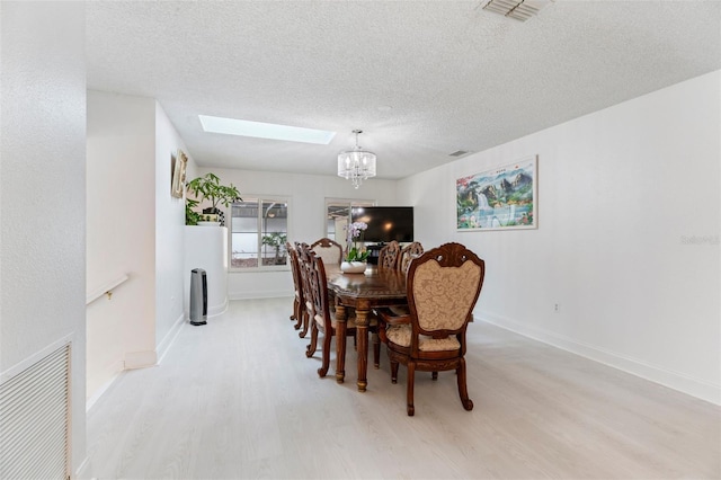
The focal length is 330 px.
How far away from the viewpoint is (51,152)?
1.23 meters

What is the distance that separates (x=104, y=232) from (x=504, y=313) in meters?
4.60

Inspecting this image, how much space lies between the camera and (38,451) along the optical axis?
1149 millimetres

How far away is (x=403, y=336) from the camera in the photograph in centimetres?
232

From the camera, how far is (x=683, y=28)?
197 centimetres

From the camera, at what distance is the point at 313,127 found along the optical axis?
3.81 m

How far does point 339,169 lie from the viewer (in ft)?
13.5

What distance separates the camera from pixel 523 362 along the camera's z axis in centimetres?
319

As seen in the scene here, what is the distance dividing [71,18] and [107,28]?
76cm

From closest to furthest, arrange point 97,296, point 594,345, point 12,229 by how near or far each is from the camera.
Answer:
point 12,229
point 97,296
point 594,345

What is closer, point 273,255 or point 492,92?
point 492,92

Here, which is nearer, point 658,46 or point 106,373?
point 658,46

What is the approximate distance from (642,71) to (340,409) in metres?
3.32

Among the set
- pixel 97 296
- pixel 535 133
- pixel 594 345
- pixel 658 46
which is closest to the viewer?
pixel 658 46

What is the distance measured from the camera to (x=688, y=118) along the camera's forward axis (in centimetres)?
262

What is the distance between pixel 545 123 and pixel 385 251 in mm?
2513

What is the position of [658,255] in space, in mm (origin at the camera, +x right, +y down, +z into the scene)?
(2532, 129, 2807)

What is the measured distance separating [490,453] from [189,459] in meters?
1.60

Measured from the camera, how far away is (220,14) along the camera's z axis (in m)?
1.85

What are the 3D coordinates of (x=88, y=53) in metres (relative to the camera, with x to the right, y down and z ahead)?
(-1.87, -1.28, 2.27)

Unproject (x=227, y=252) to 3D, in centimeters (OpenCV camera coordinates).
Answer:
(-226, 22, 560)

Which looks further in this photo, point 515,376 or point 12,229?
point 515,376

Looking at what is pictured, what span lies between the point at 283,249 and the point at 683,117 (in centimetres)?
583
